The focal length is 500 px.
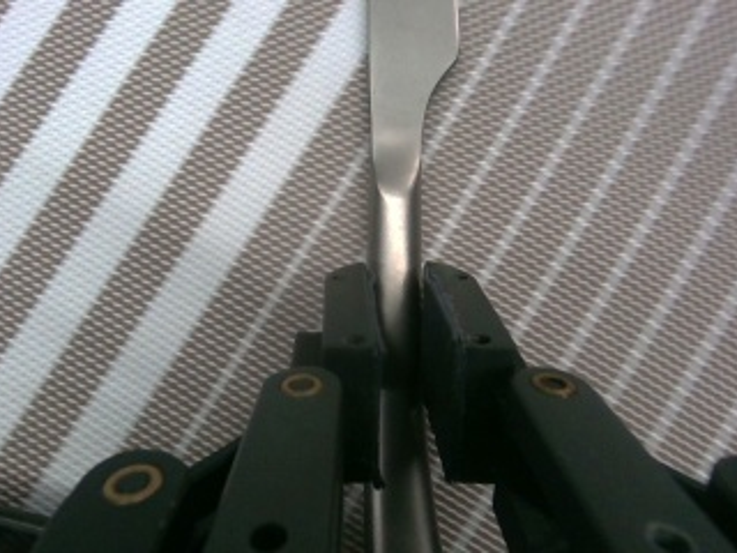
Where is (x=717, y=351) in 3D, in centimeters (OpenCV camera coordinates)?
(7.9, 1.7, 11.6)

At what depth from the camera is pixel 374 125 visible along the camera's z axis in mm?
108

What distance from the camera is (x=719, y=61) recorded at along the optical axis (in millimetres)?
121

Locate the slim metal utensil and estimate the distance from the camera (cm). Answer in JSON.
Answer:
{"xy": [404, 139], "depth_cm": 10.8}

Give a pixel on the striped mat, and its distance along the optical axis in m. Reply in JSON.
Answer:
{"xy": [90, 208], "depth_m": 0.112}

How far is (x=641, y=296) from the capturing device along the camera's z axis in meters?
0.116

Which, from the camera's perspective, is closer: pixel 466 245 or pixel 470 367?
pixel 470 367

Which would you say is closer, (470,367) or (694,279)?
(470,367)

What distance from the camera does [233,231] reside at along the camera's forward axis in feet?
0.370

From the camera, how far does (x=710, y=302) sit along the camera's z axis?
117 mm

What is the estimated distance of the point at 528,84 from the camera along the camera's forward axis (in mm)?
118

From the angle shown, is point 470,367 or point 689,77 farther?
point 689,77

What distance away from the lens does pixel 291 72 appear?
4.51 inches

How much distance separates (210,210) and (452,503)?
0.260 ft

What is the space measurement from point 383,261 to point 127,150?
67 millimetres

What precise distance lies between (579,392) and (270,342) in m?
0.067

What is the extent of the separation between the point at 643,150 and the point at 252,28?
0.313 feet

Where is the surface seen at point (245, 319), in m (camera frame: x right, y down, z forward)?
(-0.028, 0.010, 0.112)

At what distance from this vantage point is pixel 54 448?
0.353 feet
